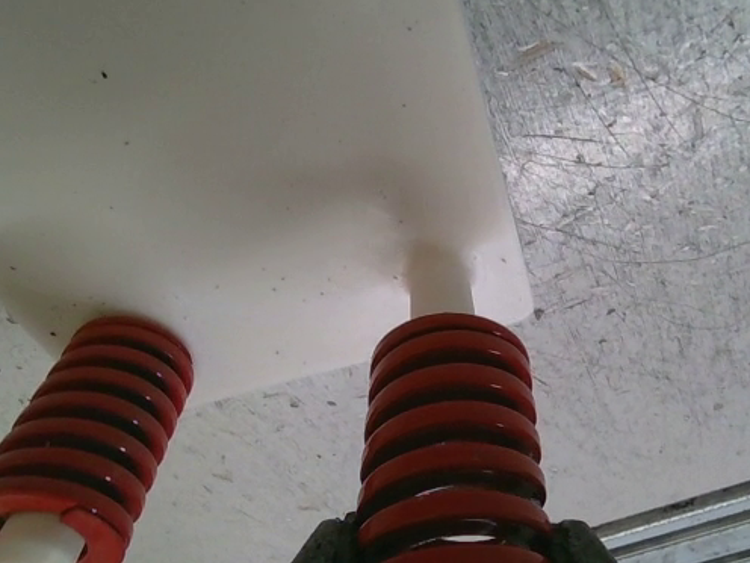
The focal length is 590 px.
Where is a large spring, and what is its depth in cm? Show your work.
Position in the image: (79, 456)
Edges: (17, 420), (155, 475)
Apparent span = √((155 − 17)² + (475 − 420)²) = 149 px
Physical span ≈ 2.7 cm
Depth = focal length × physical span / apparent span = 590 × 2.7 / 149 = 10.7 cm
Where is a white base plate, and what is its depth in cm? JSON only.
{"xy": [221, 158], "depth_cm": 11.9}
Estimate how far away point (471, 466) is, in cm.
8.7
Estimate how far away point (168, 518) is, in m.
0.214
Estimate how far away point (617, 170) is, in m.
0.140
